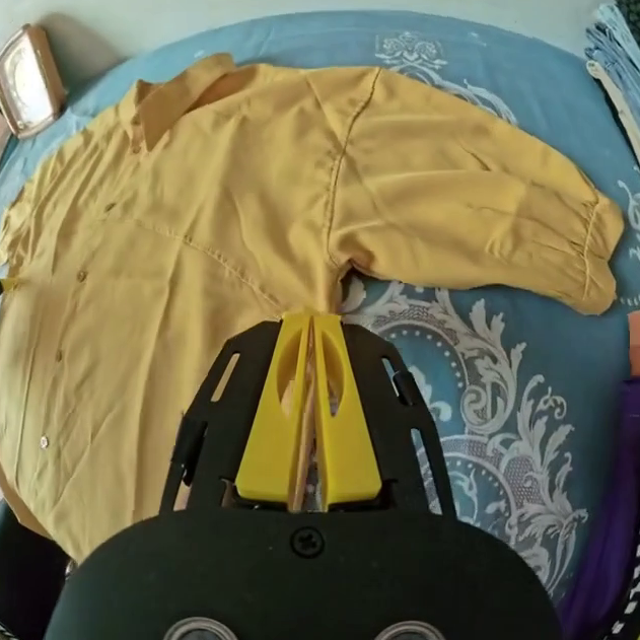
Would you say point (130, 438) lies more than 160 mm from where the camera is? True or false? true
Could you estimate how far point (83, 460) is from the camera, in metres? 0.262 m
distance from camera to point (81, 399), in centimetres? 28.3 cm
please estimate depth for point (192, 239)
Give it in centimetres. 29.9 cm
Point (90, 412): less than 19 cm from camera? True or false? false
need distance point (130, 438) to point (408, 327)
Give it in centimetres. 31.7 cm
